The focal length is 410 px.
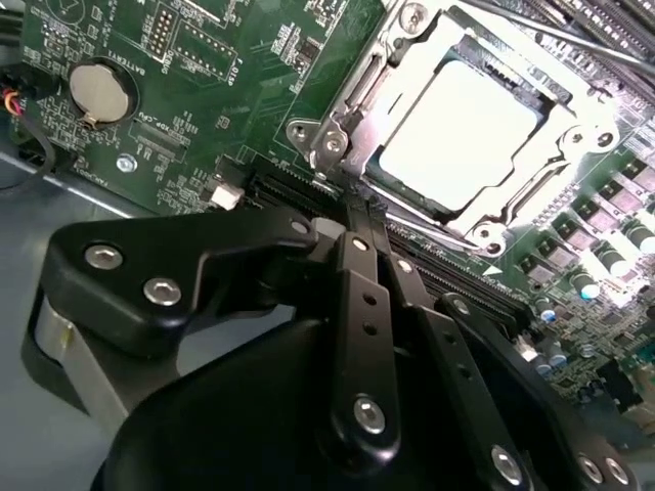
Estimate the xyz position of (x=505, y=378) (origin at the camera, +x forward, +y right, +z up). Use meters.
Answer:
(0.097, 0.043, -0.033)

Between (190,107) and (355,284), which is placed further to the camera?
(190,107)

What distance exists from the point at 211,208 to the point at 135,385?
0.09 m

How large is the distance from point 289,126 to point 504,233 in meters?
0.10

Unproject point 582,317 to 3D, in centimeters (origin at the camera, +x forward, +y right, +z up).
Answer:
(19.0, 12.2, -3.5)

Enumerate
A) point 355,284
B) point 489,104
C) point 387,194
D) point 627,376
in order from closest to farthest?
point 355,284
point 489,104
point 387,194
point 627,376

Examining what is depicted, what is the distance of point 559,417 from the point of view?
8.5 cm

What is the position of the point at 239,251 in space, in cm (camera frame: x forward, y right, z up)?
(9.4, -2.0, -0.2)

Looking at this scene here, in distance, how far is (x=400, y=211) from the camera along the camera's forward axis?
0.16 m

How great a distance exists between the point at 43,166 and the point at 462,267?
0.17 m

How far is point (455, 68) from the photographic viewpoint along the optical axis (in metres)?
0.13

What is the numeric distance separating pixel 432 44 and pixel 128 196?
129mm

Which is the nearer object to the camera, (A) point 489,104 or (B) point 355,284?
(B) point 355,284

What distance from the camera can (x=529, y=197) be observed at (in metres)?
0.15

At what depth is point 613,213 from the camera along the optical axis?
0.515 feet

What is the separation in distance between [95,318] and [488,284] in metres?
0.16

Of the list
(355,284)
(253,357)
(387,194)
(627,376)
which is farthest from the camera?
(627,376)

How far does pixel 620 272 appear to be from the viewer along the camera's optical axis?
0.16m

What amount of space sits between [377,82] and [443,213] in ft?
0.19

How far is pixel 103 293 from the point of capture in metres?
0.07

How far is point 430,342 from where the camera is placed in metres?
0.09

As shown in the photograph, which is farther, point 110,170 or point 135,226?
point 110,170

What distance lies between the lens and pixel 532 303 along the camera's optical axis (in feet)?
0.61
